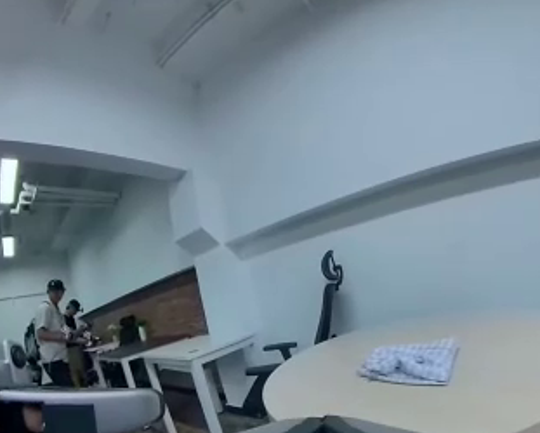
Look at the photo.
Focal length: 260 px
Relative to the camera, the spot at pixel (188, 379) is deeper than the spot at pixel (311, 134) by 0.94 meters.
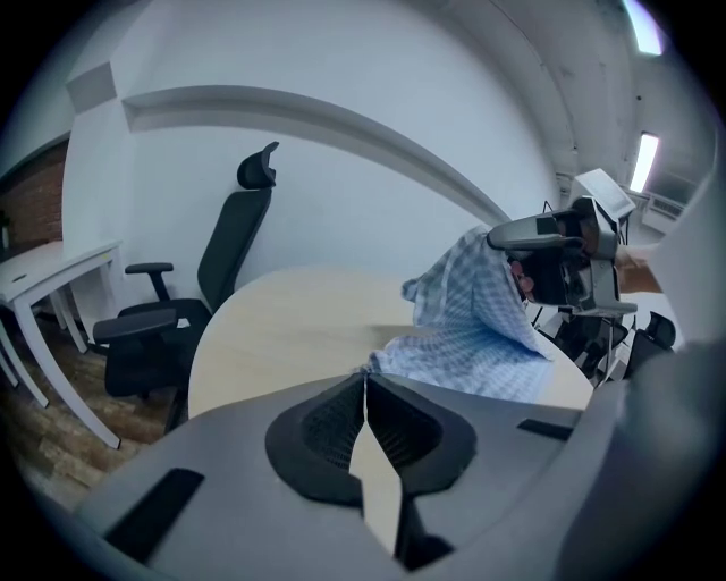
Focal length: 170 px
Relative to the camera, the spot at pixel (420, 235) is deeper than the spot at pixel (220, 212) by 0.56 meters.
